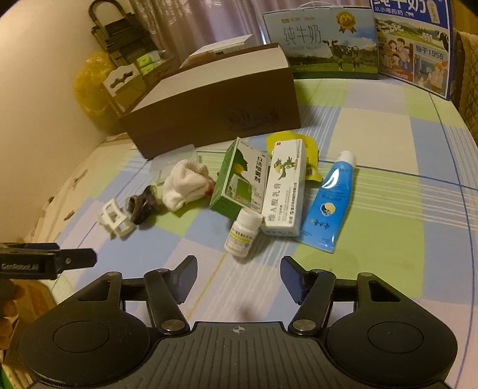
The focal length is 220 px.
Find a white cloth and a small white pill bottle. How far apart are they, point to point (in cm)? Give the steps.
White cloth: at (188, 182), depth ≈ 28.5 cm
Small white pill bottle: at (244, 229), depth ≈ 22.7 cm
Difference in the image plane ≈ 9.0 cm
Depth difference = 28.5 - 22.7 = 5.8 cm
Total distance = sqrt(difference in the image plane^2 + depth difference^2) = sqrt(9.0^2 + 5.8^2) = 10.7 cm
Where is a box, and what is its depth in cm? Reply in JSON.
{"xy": [239, 187], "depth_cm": 25.4}
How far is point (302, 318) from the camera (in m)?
0.061
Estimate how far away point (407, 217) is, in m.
0.210
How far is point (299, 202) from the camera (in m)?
0.243
